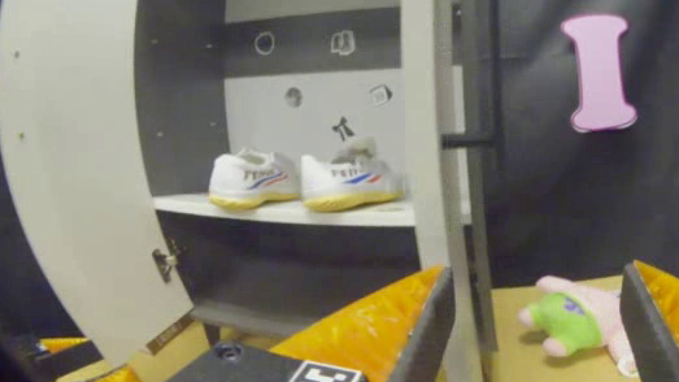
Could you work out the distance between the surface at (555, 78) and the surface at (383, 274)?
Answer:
That's roughly 60.9cm.
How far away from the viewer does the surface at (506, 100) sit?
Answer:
It's roughly 85.3cm from the lens.
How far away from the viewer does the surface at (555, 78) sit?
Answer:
I'd estimate 80.1cm.
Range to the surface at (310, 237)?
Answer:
Depth: 84.4cm.
